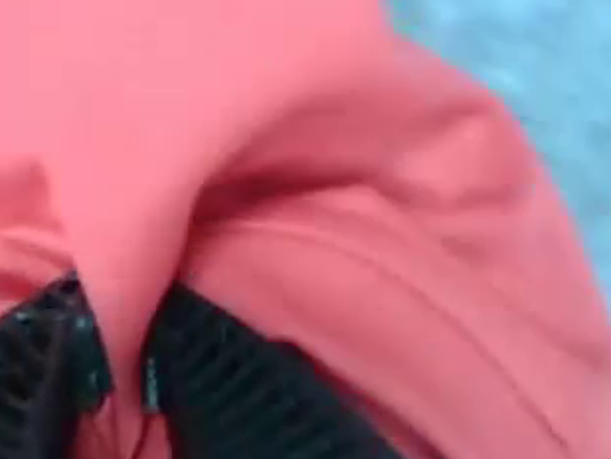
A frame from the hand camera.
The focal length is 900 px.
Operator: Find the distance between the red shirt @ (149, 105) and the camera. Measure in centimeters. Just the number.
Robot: 11.9
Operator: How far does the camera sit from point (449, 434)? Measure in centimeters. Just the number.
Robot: 14.3
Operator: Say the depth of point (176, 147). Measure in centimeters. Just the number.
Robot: 12.1
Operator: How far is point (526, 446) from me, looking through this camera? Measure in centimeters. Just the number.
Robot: 14.7
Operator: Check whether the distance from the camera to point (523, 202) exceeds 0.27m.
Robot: No.
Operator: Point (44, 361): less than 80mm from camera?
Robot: No.
